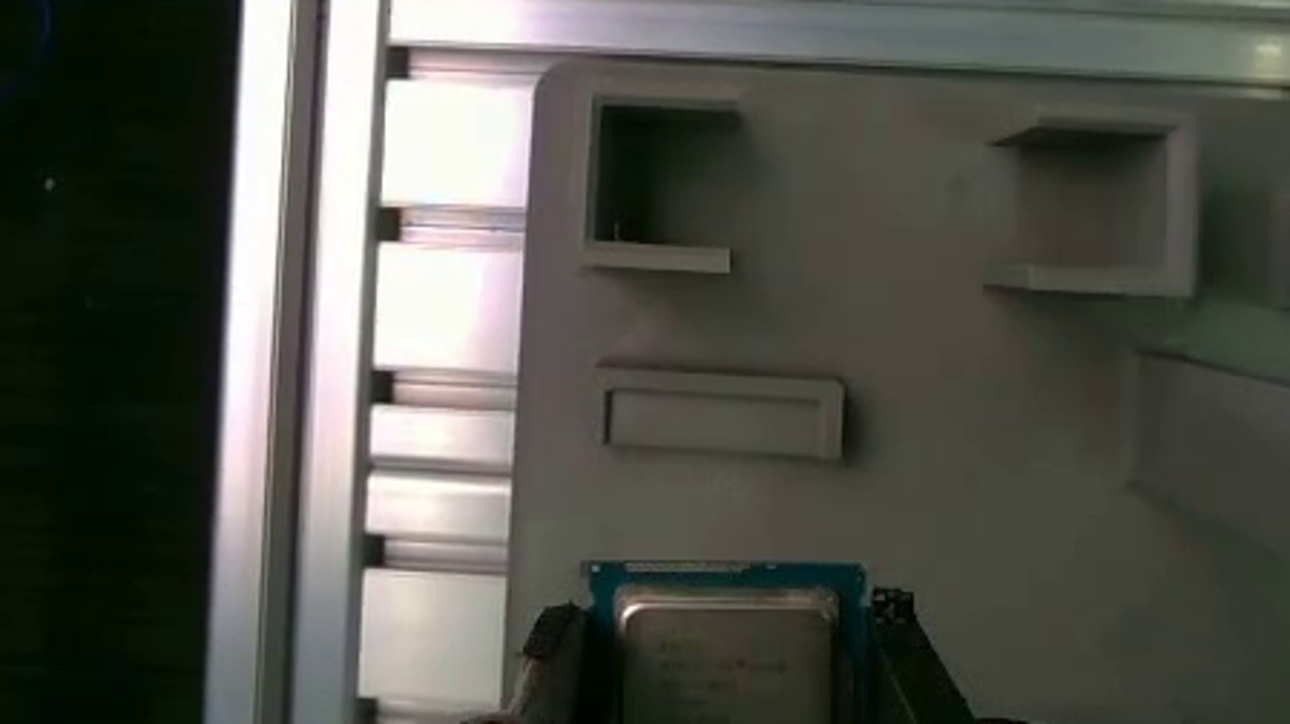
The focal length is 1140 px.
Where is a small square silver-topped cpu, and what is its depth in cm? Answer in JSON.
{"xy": [728, 667], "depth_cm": 14.3}
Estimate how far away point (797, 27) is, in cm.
27.6
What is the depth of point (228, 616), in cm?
27.5
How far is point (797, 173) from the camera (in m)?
0.268
